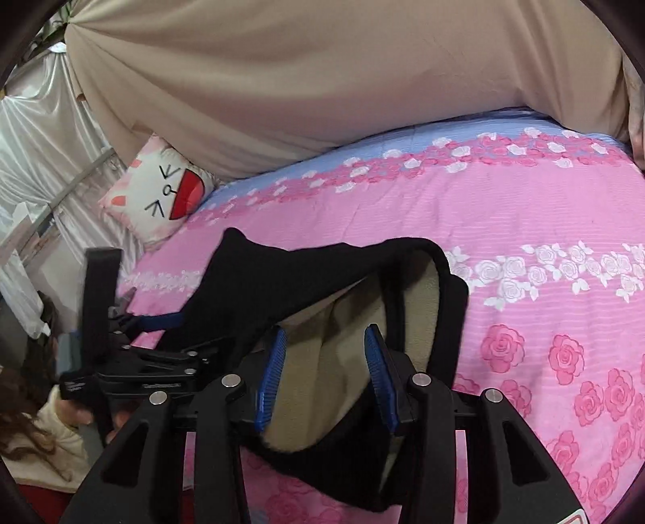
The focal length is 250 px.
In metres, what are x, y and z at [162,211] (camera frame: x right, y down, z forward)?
(-0.518, -0.194, 0.672)

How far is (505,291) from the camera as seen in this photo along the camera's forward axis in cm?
17.2

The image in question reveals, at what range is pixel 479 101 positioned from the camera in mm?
305

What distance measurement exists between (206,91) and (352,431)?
25.48 inches

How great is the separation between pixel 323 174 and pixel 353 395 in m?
0.401

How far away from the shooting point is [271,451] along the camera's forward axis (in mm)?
144

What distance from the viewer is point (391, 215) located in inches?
11.40

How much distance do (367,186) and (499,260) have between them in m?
0.222

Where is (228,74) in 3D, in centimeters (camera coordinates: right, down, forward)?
(-19.5, -40.2, 37.1)

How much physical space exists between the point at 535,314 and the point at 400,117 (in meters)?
0.402

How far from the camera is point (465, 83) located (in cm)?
28.0

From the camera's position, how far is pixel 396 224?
27.7cm

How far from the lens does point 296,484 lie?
0.130 metres

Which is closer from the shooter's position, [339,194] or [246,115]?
[339,194]

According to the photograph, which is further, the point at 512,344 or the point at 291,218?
the point at 291,218

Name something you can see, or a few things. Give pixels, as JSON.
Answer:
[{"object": "black cloth", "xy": [281, 274]}]

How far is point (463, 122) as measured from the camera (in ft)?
1.149

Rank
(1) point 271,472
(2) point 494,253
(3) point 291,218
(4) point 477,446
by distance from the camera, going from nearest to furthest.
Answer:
(4) point 477,446
(1) point 271,472
(2) point 494,253
(3) point 291,218
